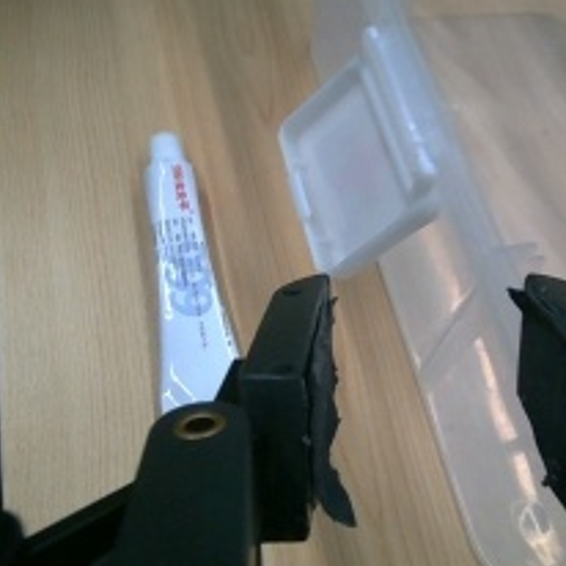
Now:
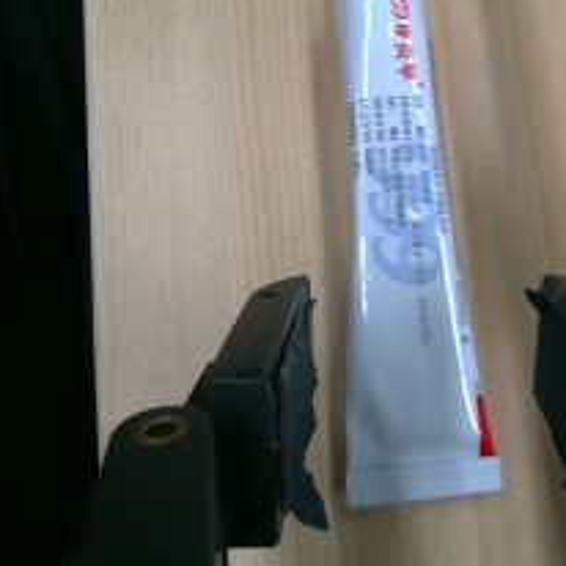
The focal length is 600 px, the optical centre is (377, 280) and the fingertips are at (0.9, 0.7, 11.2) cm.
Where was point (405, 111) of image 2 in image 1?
[183, 225]
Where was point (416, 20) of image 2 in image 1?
[188, 180]
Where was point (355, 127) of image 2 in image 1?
[156, 236]
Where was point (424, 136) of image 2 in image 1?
[195, 237]
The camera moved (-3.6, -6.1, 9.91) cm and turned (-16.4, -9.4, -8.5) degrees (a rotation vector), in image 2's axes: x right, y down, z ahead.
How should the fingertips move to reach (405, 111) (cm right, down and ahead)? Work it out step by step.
In image 1: (183, 225)
Lens distortion: small
With the camera's turn undone = (183, 225) rotated by (16.4, 9.4, 8.5) degrees = (301, 25)
Shift in x = 301 - 405 = -104 px
Pixels from centre = 301 - 377 = -76 px
Depth = (focal length * move right - pixels from centre * move ahead) / shift = (600 * (-3.6) - (-76) * 9.91) / (-104) = (-2160 - (-753.16)) / (-104) = -1406.84 / (-104) = 13.5 cm
Right of the camera = (x - centre x) * depth / focal length = (405 - 377) * 13.5 / 600 = 0.6 cm
Down from the camera = (y - centre y) * depth / focal length = (111 - 280) * 13.5 / 600 = -3.8 cm
From the fingertips = (right, down, depth) - fingertips = (0.6, -3.8, 13.5) - (0.9, 0.7, 11.2) = (-0.3, -4.5, 2.3) cm
Between the fingers? no
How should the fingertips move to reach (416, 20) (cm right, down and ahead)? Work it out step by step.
In image 1: (188, 180)
Lens distortion: small
With the camera's turn undone = (188, 180) rotated by (16.4, 9.4, 8.5) degrees = (310, -25)
Shift in x = 310 - 416 = -106 px
Pixels from centre = 310 - 377 = -67 px
Depth = (focal length * move right - pixels from centre * move ahead) / shift = (600 * (-3.6) - (-67) * 9.91) / (-106) = (-2160 - (-663.97)) / (-106) = -1496.03 / (-106) = 14.1 cm
Right of the camera = (x - centre x) * depth / focal length = (416 - 377) * 14.1 / 600 = 0.9 cm
Down from the camera = (y - centre y) * depth / focal length = (20 - 280) * 14.1 / 600 = -6.1 cm
From the fingertips = (right, down, depth) - fingertips = (0.9, -6.1, 14.1) - (0.9, 0.7, 11.2) = (0.0, -6.8, 2.9) cm
Between the fingers? no
